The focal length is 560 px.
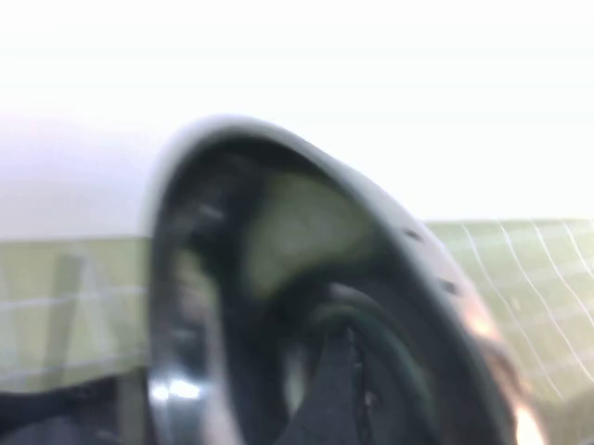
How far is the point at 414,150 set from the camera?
1.469 feet

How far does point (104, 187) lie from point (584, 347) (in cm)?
44.8

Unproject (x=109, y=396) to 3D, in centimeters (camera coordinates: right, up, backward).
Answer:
(-10.8, -9.8, -33.3)

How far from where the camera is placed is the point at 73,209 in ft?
1.18

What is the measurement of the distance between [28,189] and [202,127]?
108 millimetres

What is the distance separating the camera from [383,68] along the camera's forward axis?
35.7 cm

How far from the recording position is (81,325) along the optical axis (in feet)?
1.15

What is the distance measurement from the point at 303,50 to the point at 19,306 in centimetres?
22.9

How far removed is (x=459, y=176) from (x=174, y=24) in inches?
12.13

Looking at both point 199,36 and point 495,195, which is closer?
point 199,36

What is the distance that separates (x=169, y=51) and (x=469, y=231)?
374 millimetres

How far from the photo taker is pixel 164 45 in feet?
0.94

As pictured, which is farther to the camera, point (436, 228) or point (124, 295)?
point (436, 228)

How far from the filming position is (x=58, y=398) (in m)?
0.32

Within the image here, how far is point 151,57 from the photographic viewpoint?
0.29 meters

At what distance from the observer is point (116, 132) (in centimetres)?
32.2

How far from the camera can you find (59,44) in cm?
26.3

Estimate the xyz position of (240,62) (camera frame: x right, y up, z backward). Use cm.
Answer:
(-2.9, 9.4, -31.4)

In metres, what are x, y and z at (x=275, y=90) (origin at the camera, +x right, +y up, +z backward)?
(-0.011, 0.085, -0.342)

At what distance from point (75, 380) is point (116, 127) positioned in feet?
0.49
